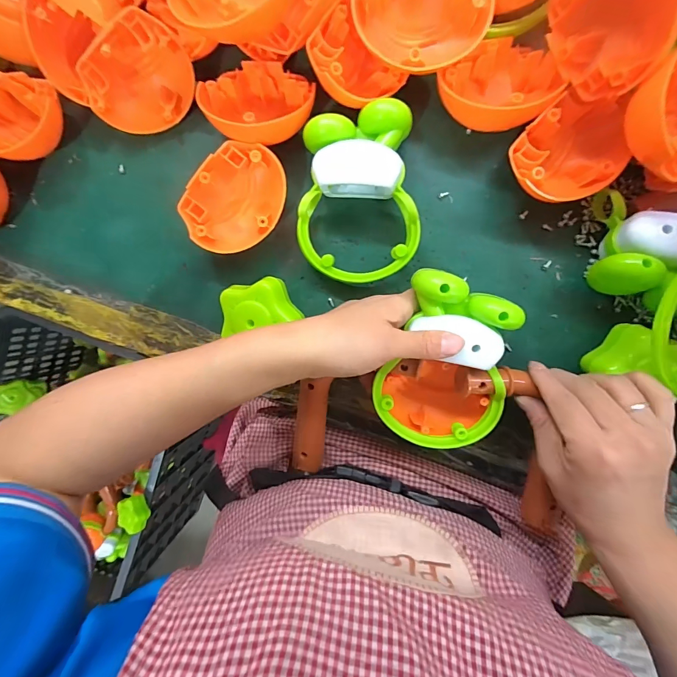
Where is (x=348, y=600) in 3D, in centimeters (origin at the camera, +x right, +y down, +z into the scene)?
(0.5, 12.6, 17.2)

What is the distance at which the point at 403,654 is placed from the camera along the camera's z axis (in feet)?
0.50

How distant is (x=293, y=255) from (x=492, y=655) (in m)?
0.30

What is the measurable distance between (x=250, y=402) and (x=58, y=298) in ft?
0.72

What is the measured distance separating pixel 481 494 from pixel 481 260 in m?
0.21

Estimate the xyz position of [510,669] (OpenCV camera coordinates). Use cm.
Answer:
(7.9, 15.3, 16.5)

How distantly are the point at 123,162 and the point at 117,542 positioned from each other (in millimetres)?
777

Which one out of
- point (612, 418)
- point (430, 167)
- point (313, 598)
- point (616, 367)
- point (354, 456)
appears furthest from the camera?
point (354, 456)

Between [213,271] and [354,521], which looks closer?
[354,521]

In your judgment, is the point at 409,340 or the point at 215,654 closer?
the point at 215,654

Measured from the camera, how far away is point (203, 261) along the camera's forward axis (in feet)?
1.14

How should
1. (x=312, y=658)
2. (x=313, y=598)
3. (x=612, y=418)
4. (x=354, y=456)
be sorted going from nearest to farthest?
(x=312, y=658) → (x=313, y=598) → (x=612, y=418) → (x=354, y=456)

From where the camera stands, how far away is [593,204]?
28.4cm

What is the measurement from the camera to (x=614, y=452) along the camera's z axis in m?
0.21

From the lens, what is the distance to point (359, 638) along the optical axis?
0.16 meters

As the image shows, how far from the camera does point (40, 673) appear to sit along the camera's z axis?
14.2cm

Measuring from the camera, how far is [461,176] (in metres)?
0.30

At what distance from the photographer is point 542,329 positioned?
1.003ft

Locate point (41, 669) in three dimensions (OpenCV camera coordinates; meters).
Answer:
(-0.119, 0.132, 0.143)

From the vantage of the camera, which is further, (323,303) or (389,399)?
(323,303)

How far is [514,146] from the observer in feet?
0.86

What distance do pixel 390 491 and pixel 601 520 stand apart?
14.1 cm

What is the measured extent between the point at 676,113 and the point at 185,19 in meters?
0.34
